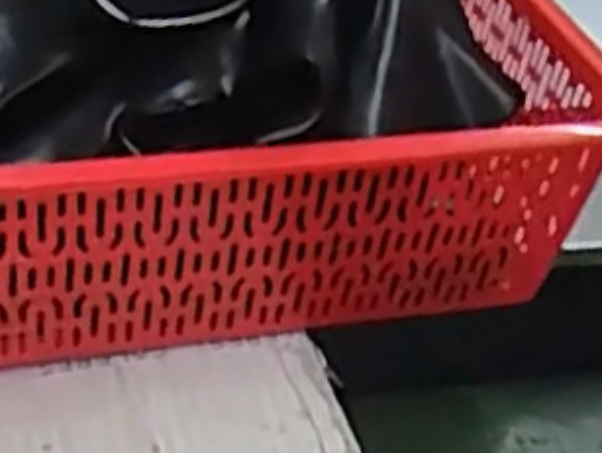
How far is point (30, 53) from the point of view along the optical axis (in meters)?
0.680

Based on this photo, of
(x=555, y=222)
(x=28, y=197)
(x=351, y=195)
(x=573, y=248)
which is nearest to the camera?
(x=28, y=197)

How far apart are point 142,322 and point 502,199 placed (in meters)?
0.209

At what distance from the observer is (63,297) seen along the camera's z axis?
2.126 ft

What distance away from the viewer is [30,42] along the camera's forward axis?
26.84 inches

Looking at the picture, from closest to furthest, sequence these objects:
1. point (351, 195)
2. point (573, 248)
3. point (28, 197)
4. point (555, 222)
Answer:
point (28, 197)
point (351, 195)
point (555, 222)
point (573, 248)

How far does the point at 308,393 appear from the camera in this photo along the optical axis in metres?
0.682

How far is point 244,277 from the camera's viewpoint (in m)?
0.677

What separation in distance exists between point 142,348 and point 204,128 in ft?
0.426

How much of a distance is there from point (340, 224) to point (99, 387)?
6.23 inches

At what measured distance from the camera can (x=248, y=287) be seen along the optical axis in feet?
2.240

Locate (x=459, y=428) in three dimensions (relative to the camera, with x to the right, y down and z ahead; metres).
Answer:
(0.095, 0.121, 0.757)

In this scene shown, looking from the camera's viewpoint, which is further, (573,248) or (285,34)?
(573,248)

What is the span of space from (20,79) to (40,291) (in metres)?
0.118

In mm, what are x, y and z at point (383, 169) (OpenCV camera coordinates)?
(42, -29, 642)

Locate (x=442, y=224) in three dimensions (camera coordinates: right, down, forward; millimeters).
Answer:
(78, -1, 692)

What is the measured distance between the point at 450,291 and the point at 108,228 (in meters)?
0.219

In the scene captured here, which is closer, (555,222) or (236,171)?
(236,171)

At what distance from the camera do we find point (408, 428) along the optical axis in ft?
2.484

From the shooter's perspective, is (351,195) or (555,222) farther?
(555,222)

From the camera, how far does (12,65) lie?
2.211 ft

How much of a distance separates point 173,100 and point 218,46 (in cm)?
5.7

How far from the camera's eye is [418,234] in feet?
2.261
